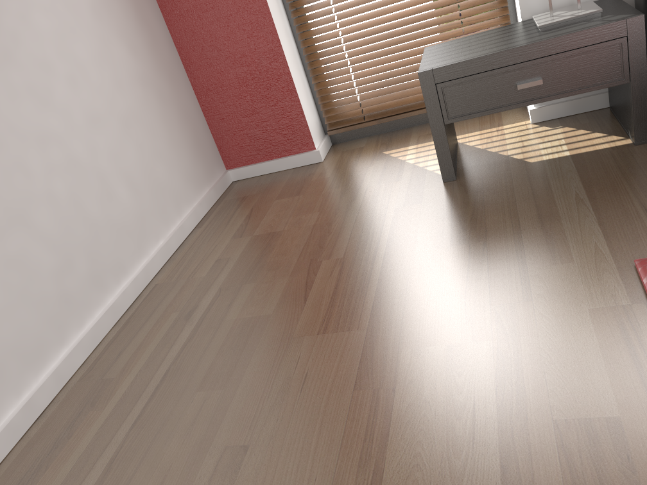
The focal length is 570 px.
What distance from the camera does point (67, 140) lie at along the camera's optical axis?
6.26 feet

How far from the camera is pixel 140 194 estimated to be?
2.23 m

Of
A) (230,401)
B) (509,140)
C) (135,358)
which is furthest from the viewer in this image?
(509,140)

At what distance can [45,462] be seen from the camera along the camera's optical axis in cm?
142

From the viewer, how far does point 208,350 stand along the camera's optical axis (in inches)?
64.4

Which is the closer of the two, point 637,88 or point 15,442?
point 15,442

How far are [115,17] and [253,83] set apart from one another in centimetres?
66

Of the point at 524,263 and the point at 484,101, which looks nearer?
the point at 524,263

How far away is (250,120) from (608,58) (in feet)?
5.20

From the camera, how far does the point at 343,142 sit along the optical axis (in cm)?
295

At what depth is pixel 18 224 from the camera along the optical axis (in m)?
1.67

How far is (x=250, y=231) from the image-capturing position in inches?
90.5

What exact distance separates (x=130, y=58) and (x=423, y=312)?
1.63 m

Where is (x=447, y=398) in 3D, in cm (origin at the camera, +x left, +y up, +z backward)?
(-26, -33, -120)

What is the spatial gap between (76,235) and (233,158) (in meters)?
1.15

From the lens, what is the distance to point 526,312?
1.36m

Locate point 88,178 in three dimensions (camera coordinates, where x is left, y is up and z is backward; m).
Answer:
(0.82, 0.22, -1.97)

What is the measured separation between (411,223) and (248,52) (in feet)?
4.02

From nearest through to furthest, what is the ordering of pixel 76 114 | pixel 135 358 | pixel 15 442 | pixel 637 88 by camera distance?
pixel 15 442 < pixel 135 358 < pixel 637 88 < pixel 76 114

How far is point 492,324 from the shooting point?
4.46ft

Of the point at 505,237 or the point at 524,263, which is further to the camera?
the point at 505,237

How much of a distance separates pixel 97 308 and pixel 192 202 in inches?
31.3

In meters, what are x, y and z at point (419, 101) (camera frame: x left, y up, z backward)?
(-0.46, 0.67, -2.71)
